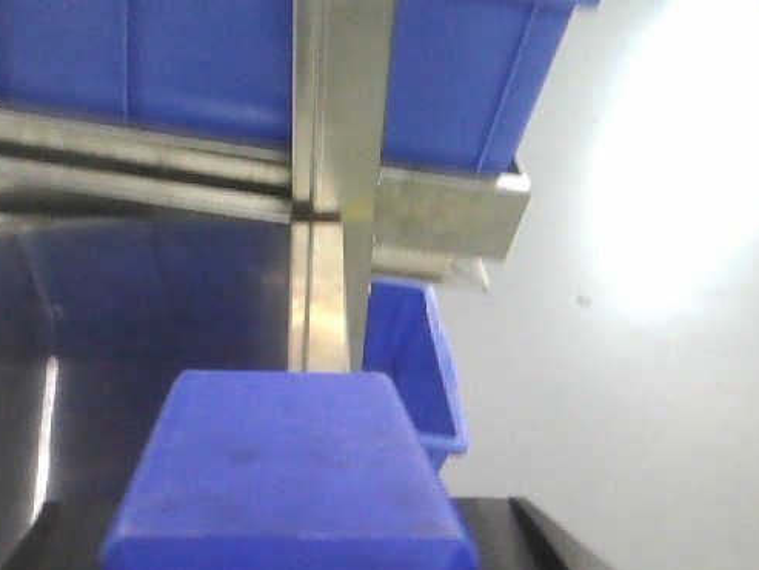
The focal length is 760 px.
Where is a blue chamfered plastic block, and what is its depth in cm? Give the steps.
Pixel: (290, 553)
Endpoints: (102, 555), (474, 555)
Span in pixels = 474 - 102 = 372 px
Physical span ≈ 3.9 cm
Distance = focal length · physical span / span in pixels = 760 · 3.9 / 372 = 8.0 cm
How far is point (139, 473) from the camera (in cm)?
9.8
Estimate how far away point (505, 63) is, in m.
0.581
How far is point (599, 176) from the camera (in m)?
2.063
